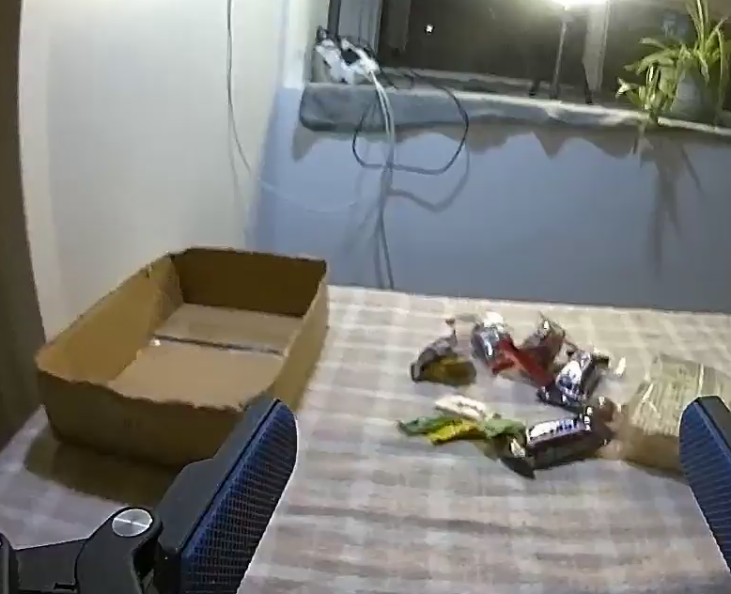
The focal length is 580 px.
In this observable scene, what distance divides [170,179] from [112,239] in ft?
0.446

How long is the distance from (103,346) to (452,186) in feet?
2.259

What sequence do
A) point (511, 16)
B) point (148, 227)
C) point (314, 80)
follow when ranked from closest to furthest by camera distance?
point (148, 227)
point (314, 80)
point (511, 16)

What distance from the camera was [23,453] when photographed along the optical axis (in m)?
0.347

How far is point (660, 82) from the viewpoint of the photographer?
832mm

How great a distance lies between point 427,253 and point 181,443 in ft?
2.455

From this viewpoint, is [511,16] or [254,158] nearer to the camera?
[254,158]

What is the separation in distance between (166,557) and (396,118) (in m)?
0.934

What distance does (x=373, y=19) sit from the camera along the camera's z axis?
156.2 cm

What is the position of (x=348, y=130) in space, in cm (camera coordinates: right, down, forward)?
(-3.6, -28.4, 97.0)

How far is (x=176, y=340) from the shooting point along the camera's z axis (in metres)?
0.511

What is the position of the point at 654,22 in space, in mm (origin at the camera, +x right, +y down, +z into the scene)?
(824, -813, 1406)

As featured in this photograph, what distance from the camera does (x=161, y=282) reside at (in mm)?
541

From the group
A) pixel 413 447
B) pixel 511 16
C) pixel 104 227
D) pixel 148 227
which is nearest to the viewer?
pixel 413 447

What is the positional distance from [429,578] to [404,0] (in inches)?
64.64

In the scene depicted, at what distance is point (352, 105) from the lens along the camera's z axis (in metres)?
0.951

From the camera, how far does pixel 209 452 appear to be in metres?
0.334

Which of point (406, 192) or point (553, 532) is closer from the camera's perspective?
point (553, 532)

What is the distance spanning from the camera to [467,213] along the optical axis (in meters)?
0.988

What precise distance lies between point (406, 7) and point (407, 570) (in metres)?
1.630

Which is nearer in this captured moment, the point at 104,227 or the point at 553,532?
the point at 553,532

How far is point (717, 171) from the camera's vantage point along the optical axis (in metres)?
0.877

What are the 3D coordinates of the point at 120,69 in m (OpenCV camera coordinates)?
(-0.245, -0.207, 0.491)
